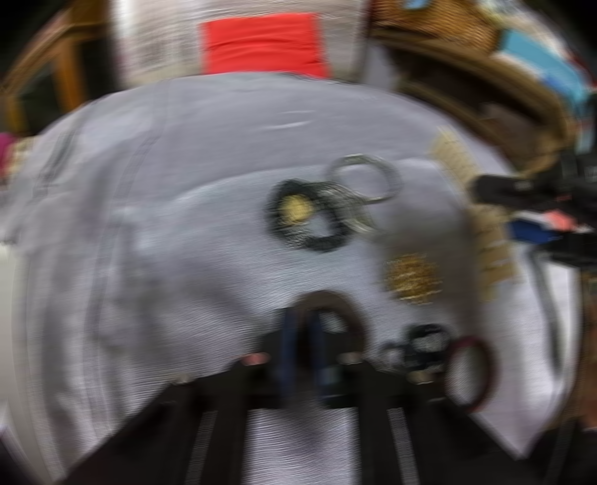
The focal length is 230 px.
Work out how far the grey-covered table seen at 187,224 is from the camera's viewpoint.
about 16.9 cm
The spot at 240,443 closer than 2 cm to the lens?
no
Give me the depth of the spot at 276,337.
about 9.0 cm
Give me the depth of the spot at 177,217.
about 17.4 cm
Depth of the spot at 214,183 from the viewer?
about 19.6 cm
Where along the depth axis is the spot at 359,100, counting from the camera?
about 37.4 cm
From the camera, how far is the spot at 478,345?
about 11.2 cm
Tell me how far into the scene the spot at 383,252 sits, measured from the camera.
about 15.6 cm
